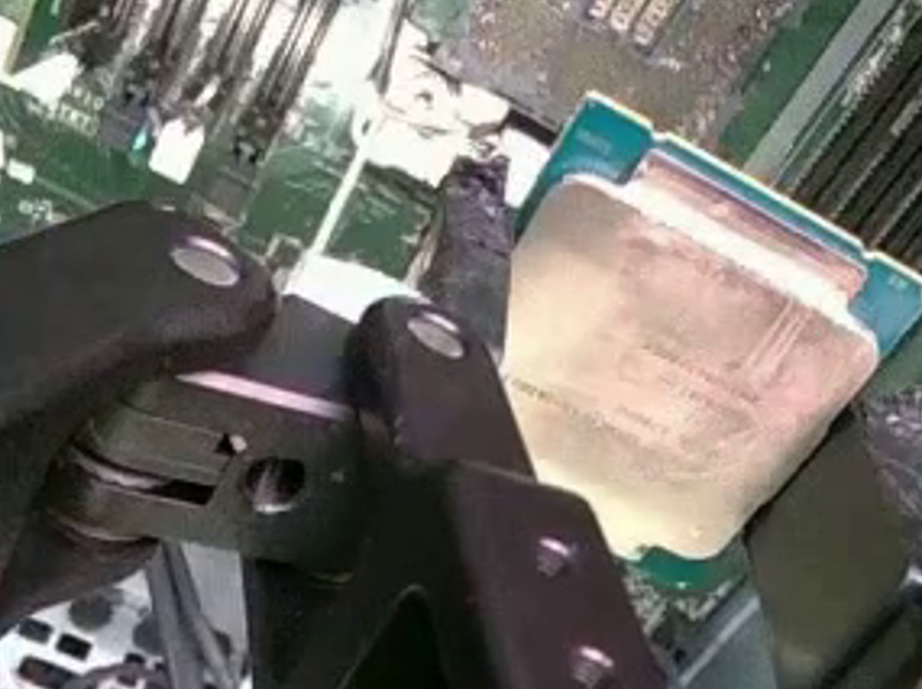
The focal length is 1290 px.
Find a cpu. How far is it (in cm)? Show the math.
Pixel: (687, 328)
Opposite edges: (511, 267), (816, 443)
Size in the image = sqrt((816 - 511)^2 + (443 - 267)^2) = 352 px
True size ≈ 4.1 cm
Distance = focal length * true size / size in the image = 1290 * 4.1 / 352 = 15.0 cm
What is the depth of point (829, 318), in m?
0.14
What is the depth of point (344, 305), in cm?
11.9
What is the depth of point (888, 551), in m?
0.13
